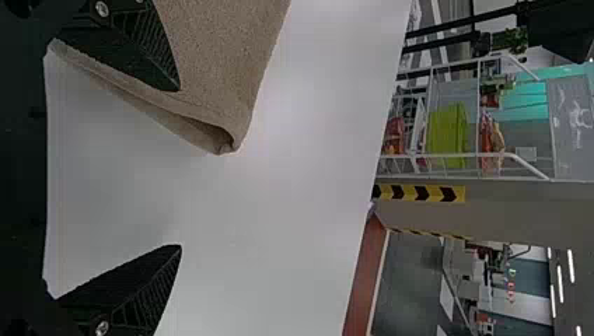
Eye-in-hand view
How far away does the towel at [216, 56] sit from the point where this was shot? Around 28.5 cm.
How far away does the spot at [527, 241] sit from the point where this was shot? Around 242.2 cm.
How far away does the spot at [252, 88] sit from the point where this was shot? Around 31.9 cm.
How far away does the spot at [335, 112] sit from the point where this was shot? Around 50.4 cm.
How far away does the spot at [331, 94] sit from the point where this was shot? Around 49.2 cm.
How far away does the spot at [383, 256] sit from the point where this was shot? Around 319.3 cm.
